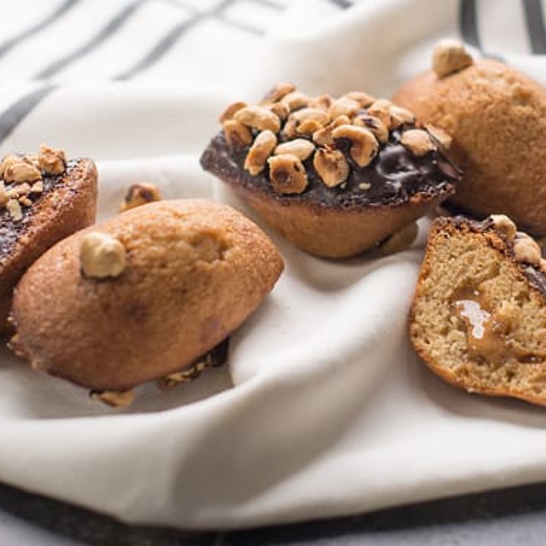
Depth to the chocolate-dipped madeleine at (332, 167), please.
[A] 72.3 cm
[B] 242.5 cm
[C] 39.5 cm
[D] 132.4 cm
C
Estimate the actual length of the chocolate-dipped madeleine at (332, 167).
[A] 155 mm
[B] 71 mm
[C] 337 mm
B
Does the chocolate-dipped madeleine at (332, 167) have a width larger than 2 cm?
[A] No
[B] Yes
B
